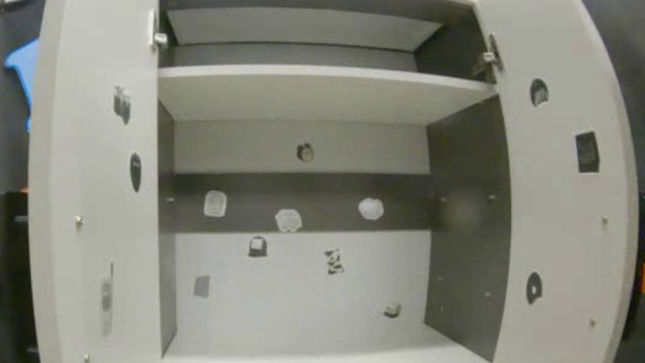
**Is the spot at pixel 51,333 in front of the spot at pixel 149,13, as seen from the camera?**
yes

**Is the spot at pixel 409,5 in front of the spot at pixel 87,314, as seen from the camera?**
no

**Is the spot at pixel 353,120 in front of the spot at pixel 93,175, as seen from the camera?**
no

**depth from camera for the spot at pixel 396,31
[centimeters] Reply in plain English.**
The spot at pixel 396,31 lies at roughly 66.0 cm from the camera.

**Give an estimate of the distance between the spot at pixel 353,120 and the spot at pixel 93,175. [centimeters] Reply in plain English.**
As the crow flies, the spot at pixel 353,120 to the spot at pixel 93,175 is 55.1 cm.

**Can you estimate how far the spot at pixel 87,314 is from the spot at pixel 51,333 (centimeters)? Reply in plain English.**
Straight-line distance, the spot at pixel 51,333 to the spot at pixel 87,314: 4.2 cm.

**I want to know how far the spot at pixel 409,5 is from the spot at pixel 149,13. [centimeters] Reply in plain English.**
Straight-line distance, the spot at pixel 409,5 to the spot at pixel 149,13: 37.7 cm.

